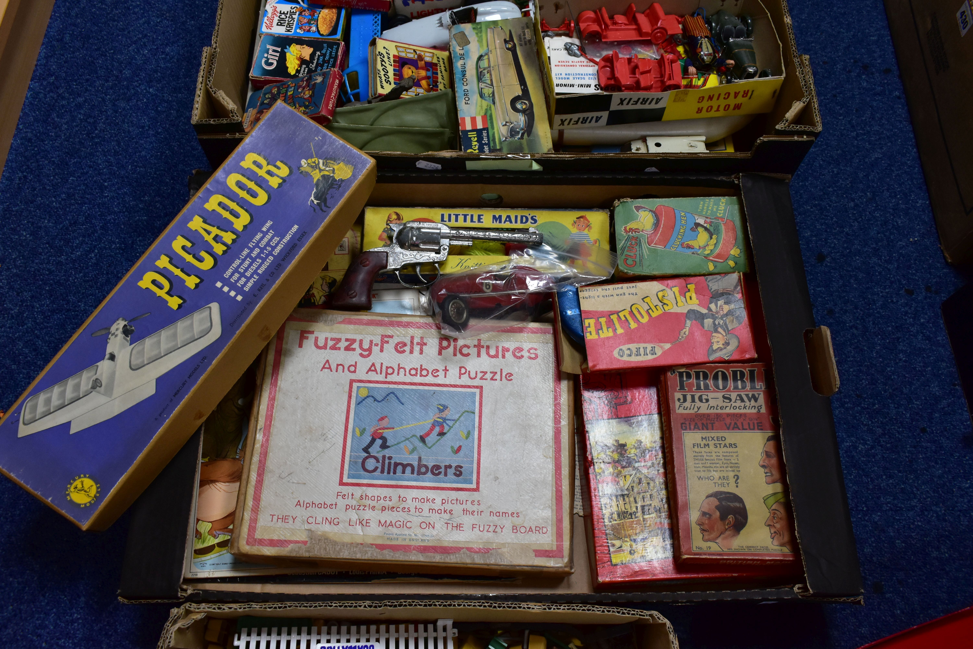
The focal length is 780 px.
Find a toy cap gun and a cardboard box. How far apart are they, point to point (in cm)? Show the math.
Toy cap gun: pixel (414, 254), depth ≈ 66.2 cm
Cardboard box: pixel (791, 387), depth ≈ 59.5 cm
Difference across the image ≈ 31.4 cm
Depth difference = 66.2 − 59.5 = 6.7 cm
Straight-line distance = √(difference across the image² + depth difference²) = √(31.4² + 6.7²) = 32.1 cm
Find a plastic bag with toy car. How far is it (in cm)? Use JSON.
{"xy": [515, 287], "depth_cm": 67.1}
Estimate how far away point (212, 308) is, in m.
0.57
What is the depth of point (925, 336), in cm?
77.7
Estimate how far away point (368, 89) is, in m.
0.74
